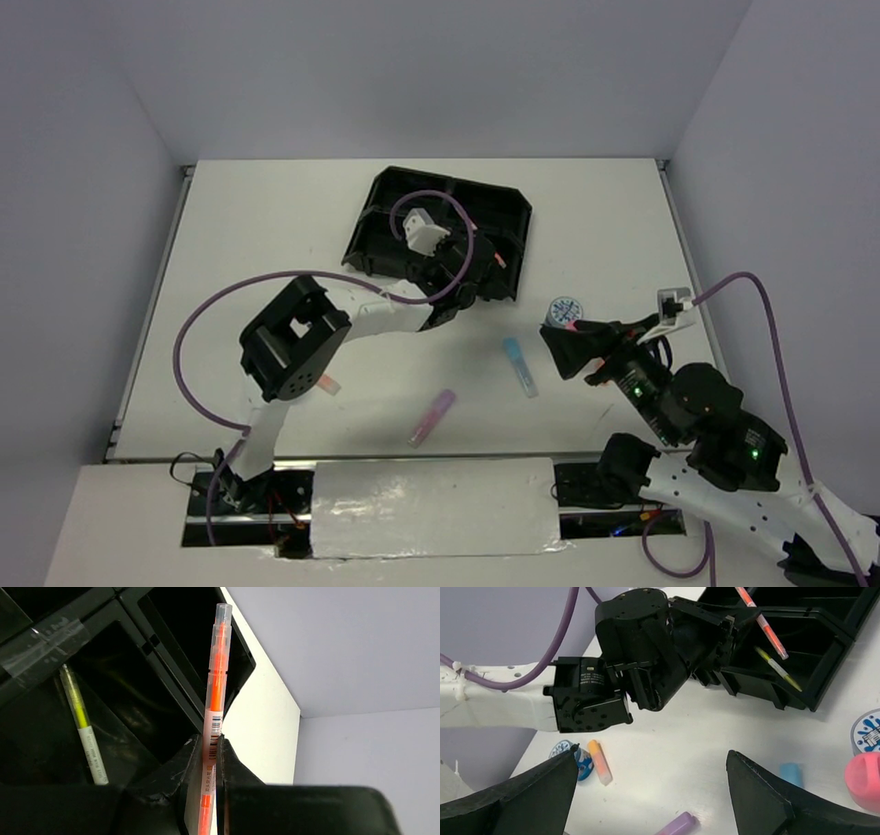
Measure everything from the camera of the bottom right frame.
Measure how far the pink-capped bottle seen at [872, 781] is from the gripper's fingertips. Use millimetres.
182 mm
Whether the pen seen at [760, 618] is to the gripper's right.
yes
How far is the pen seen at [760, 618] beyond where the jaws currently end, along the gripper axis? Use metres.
0.276 m
